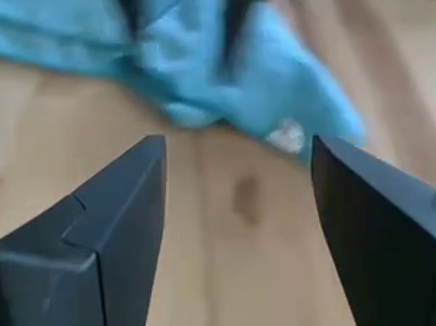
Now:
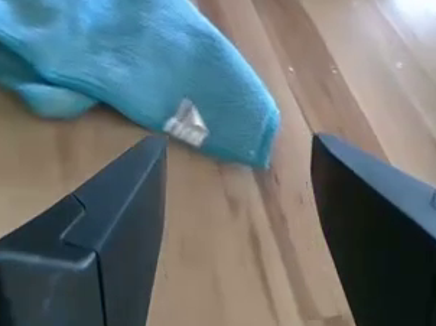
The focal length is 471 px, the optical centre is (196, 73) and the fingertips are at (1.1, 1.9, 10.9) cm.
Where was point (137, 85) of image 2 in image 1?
[248, 105]
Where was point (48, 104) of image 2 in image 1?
[184, 118]
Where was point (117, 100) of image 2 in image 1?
[233, 116]
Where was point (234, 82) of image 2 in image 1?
[323, 103]
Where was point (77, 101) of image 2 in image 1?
[204, 116]
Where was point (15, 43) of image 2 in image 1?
[160, 73]
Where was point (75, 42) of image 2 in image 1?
[203, 71]
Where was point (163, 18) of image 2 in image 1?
[270, 51]
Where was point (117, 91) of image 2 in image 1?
[233, 109]
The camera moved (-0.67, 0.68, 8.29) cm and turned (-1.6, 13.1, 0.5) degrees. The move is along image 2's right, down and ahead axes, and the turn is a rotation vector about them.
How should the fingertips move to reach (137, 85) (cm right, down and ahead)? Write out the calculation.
Same point in image 1: (248, 105)
Lens distortion: small
With the camera's turn undone = (248, 105) rotated by (1.6, -13.1, -0.5) degrees = (140, 92)
Disparity in y = 92 - 85 = 7 px, too small to triangulate
Depth by eye: about 26.0 cm
Right of the camera = (x - centre x) * depth / focal length = (137 - 196) * 26.0 / 471 = -3.3 cm
Down from the camera = (y - centre y) * depth / focal length = (85 - 73) * 26.0 / 471 = 0.7 cm
Offset = (right, down, depth) - fingertips = (-3.3, 0.7, 26.0) - (1.1, 1.9, 10.9) = (-4.4, -1.2, 15.1) cm
Between the fingers? no
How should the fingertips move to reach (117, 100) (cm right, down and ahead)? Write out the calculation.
Same point in image 1: (233, 116)
Lens distortion: small
With the camera's turn undone = (233, 116) rotated by (1.6, -13.1, -0.5) degrees = (125, 103)
Disparity in x = 125 - 117 = 8 px, too small to triangulate
Depth by eye: about 25.3 cm
Right of the camera = (x - centre x) * depth / focal length = (117 - 196) * 25.3 / 471 = -4.2 cm
Down from the camera = (y - centre y) * depth / focal length = (100 - 73) * 25.3 / 471 = 1.5 cm
Offset = (right, down, depth) - fingertips = (-4.2, 1.5, 25.3) - (1.1, 1.9, 10.9) = (-5.3, -0.4, 14.4) cm
Between the fingers? no
